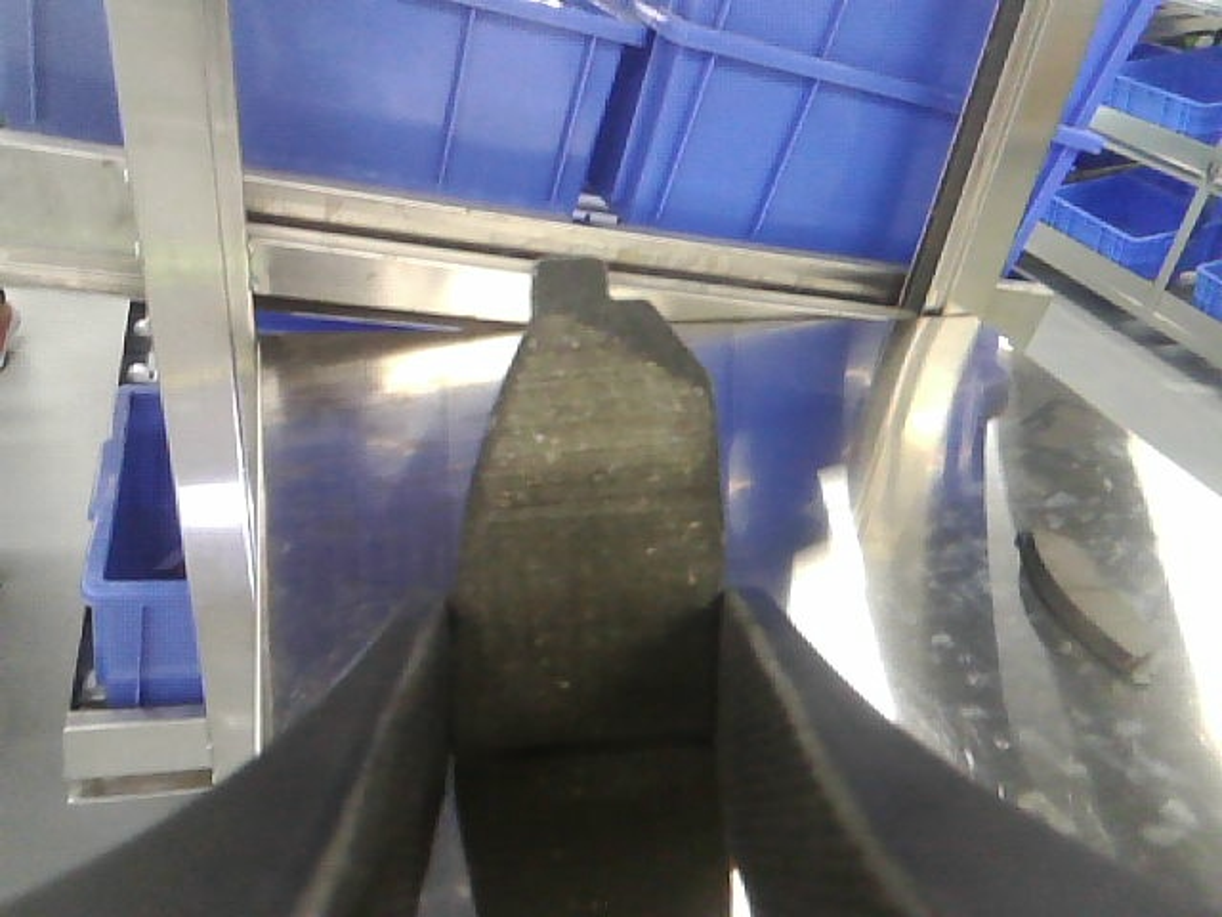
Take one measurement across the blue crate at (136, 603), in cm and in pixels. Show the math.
True span: about 28.6 cm
Edges: (112, 430), (151, 705)
Span in pixels = sqrt((151 - 112)^2 + (705 - 430)^2) = 278 px
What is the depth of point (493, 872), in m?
0.118
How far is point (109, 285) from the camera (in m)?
0.654
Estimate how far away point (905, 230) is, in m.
0.911
